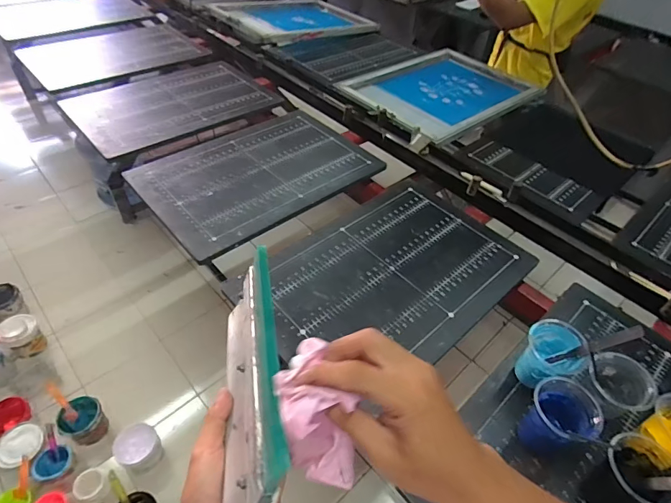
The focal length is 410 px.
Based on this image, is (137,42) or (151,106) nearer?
(151,106)

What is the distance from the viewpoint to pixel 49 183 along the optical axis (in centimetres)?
209.1

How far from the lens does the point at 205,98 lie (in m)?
1.311

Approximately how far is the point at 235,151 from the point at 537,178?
86.7cm

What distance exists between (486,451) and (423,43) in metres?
2.694

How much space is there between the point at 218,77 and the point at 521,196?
3.528 feet

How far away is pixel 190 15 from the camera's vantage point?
170.7cm

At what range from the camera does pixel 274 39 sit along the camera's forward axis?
4.839 feet

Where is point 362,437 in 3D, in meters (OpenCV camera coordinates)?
(0.018, 0.124, 0.270)

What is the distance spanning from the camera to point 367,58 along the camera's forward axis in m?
1.626

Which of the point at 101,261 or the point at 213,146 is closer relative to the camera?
the point at 213,146

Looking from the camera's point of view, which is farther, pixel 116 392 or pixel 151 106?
pixel 116 392

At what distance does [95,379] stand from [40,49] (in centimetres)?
116.5

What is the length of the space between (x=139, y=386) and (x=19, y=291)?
0.648 metres

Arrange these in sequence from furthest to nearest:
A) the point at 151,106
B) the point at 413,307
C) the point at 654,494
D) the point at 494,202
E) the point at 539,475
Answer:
the point at 151,106 > the point at 494,202 > the point at 413,307 > the point at 539,475 > the point at 654,494

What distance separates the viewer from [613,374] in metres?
0.621

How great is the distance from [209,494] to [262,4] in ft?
6.612

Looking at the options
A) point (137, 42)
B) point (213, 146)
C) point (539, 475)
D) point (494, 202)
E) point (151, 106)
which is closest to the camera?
point (539, 475)

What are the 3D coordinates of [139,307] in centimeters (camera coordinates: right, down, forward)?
(-78.9, 22.4, 162.7)

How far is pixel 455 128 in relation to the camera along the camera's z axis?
1.204m

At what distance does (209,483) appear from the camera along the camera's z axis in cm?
32.2

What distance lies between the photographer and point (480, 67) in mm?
1577

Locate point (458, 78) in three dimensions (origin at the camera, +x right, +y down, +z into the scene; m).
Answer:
(0.469, -0.658, 1.542)
